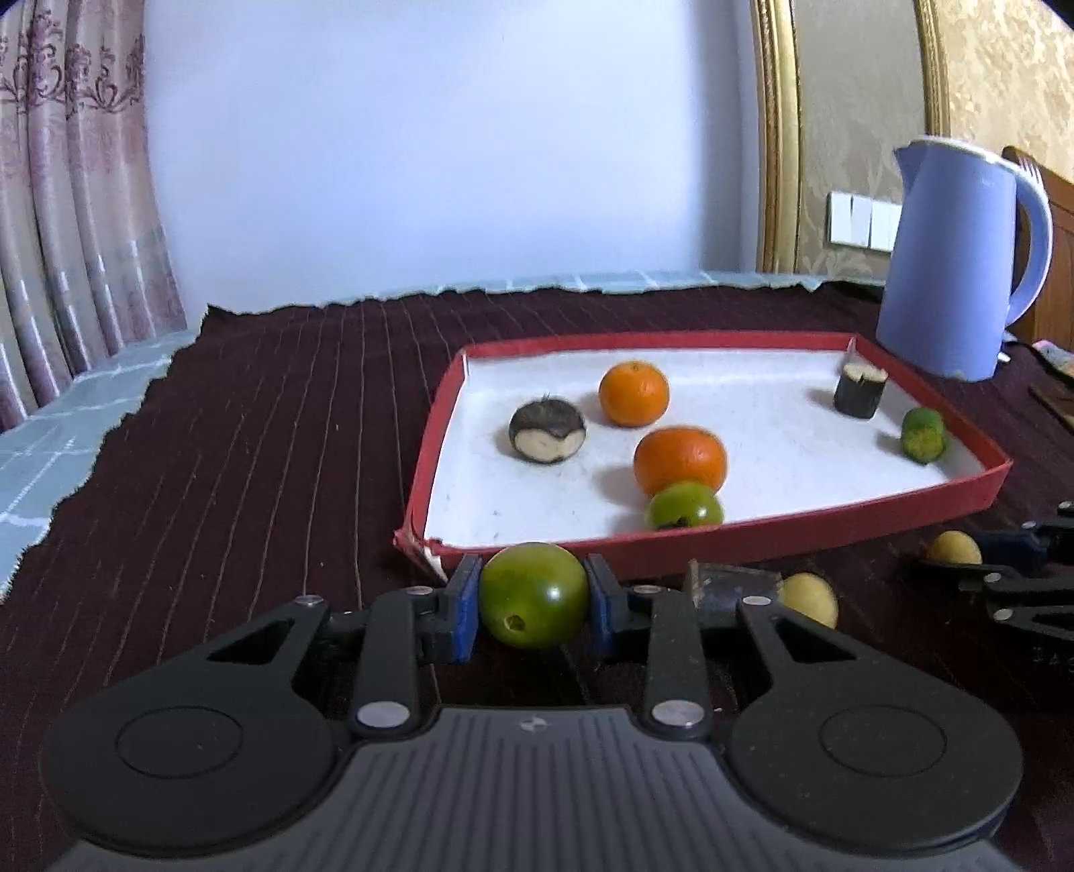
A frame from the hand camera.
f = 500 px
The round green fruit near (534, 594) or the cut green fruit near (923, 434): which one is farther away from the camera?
cut green fruit
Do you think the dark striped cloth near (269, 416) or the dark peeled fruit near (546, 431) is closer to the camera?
dark peeled fruit
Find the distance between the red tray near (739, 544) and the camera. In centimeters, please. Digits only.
18.4
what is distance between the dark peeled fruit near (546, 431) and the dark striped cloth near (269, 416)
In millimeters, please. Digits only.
220
